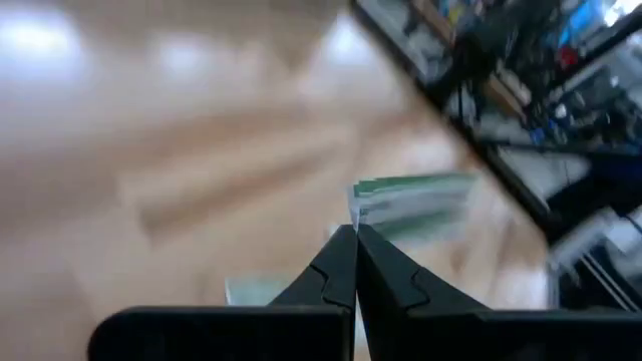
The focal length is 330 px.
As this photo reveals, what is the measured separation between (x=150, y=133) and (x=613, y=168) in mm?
704

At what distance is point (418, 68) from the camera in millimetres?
711

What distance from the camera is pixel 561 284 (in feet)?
1.824

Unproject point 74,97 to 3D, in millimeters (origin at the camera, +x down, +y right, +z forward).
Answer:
(-54, -159, 205)

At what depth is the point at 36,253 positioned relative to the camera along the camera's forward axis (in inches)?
5.98

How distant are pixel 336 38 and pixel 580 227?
547 mm

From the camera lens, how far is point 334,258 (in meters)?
0.076

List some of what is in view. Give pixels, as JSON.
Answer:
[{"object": "green-white strip", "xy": [413, 204]}]

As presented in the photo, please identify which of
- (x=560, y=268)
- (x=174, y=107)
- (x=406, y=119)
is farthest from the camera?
(x=560, y=268)

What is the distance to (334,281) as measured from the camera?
0.213 ft

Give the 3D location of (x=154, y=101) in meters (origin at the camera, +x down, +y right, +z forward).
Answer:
(-0.061, -0.126, 0.242)

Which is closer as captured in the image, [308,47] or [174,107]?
[174,107]

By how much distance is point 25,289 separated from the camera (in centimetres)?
14.3

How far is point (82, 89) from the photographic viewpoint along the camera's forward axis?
0.692 feet

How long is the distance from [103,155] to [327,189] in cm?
17.9

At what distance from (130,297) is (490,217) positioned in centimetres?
50.7

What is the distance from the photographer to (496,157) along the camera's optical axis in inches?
25.98

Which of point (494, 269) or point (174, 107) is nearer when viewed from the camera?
point (174, 107)
